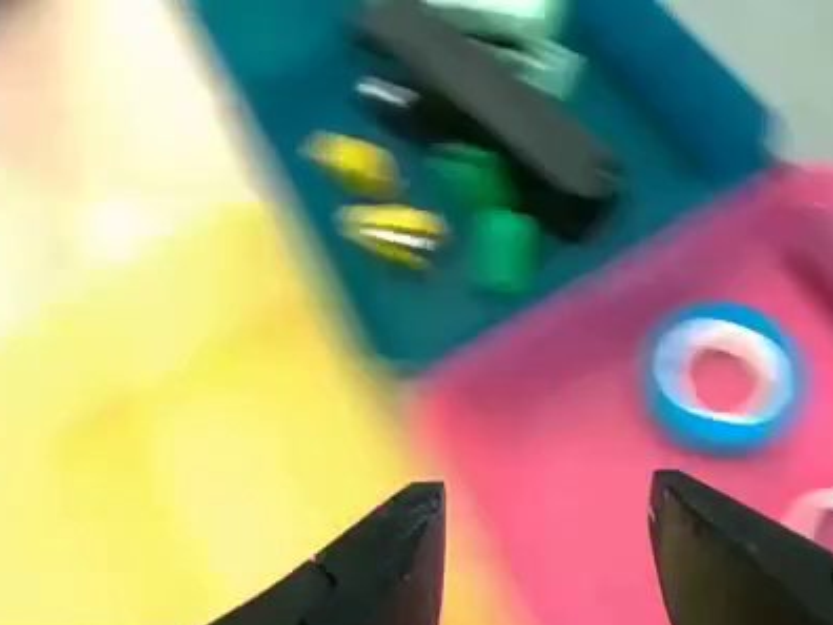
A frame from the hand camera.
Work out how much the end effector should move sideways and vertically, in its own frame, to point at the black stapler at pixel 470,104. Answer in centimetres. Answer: 1.6 cm left / 6.5 cm up.
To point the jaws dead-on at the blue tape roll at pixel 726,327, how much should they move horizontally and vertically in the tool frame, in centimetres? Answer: 9.0 cm right / 2.1 cm down.
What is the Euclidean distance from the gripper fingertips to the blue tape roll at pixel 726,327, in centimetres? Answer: 19.6 cm.
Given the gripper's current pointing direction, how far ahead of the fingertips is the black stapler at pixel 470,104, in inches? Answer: 9.1 in.
